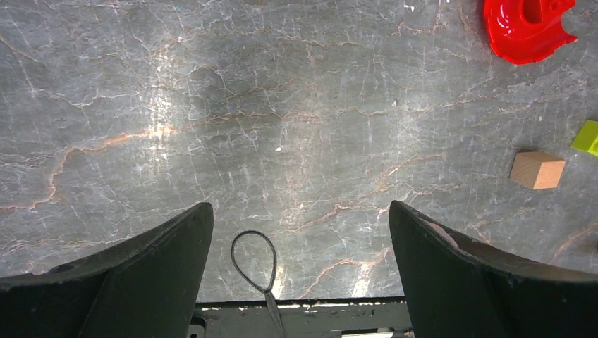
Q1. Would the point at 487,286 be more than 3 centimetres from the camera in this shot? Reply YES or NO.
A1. YES

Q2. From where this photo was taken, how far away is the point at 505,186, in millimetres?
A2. Around 330 millimetres.

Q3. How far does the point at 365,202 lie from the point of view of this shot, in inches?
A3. I'd say 11.5 inches.

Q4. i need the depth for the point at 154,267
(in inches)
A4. Around 3.5 inches.

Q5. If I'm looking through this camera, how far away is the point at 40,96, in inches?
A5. The camera is 7.9 inches from the point at 40,96.

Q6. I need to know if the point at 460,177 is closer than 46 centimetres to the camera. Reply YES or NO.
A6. YES

